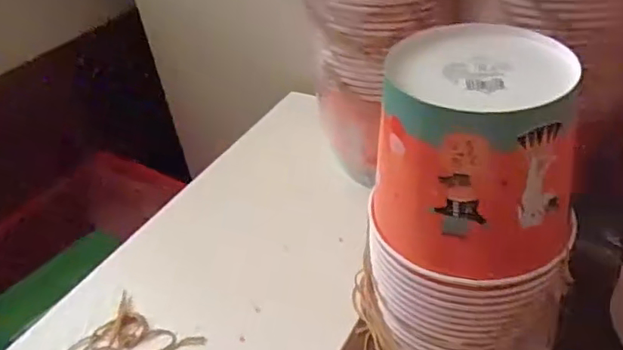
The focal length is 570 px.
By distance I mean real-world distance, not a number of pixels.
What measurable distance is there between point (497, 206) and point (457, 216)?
1.08 inches

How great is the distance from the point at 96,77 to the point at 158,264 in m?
0.656

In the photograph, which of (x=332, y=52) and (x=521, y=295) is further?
(x=332, y=52)

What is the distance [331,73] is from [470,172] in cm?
27.5

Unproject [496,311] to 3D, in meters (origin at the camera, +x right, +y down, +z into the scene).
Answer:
(0.136, 0.101, 0.411)

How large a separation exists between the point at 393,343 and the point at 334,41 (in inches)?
11.65

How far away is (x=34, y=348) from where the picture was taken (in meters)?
0.534

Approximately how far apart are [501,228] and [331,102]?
29.0cm

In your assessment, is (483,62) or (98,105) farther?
(98,105)

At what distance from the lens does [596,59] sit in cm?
47.7

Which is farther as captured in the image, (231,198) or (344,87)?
(231,198)

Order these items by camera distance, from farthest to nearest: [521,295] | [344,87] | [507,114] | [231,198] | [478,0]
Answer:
[231,198] > [344,87] > [478,0] > [521,295] > [507,114]

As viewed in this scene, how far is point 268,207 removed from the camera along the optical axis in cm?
65.5

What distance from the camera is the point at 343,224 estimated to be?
2.051 feet

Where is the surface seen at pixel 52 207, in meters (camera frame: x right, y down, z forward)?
(-0.469, 0.058, 1.072)

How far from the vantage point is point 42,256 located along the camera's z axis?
1089 millimetres

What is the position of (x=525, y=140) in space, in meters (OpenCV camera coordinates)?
(0.133, -0.021, 0.342)

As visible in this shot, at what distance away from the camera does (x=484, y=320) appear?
16.31 inches

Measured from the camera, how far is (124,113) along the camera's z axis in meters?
1.207

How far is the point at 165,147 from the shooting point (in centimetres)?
129.8

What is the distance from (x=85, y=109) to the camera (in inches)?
44.06

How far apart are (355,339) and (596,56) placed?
32.7 cm

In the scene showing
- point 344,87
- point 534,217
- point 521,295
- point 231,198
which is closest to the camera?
point 534,217
